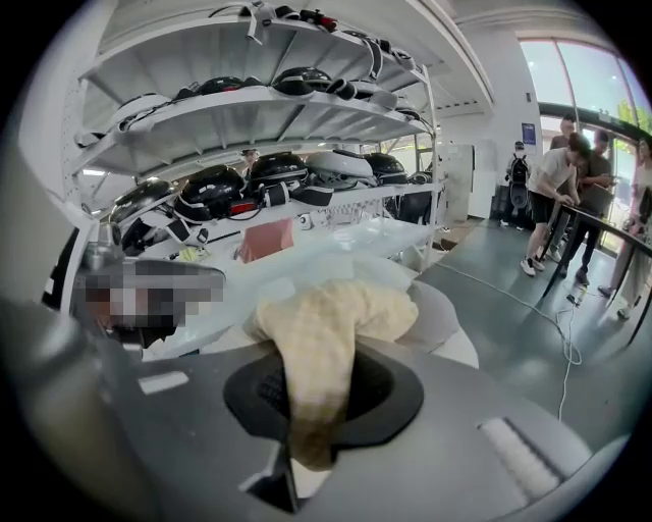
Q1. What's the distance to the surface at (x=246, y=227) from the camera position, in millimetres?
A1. 467 mm

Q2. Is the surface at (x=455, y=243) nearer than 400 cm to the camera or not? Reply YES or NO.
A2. YES

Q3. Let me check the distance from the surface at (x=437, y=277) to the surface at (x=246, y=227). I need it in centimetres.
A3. 140.2 cm

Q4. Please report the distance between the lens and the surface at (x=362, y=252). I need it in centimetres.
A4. 93.4 cm

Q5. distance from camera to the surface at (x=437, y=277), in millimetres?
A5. 1147 mm

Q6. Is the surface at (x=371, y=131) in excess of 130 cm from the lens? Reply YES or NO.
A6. NO

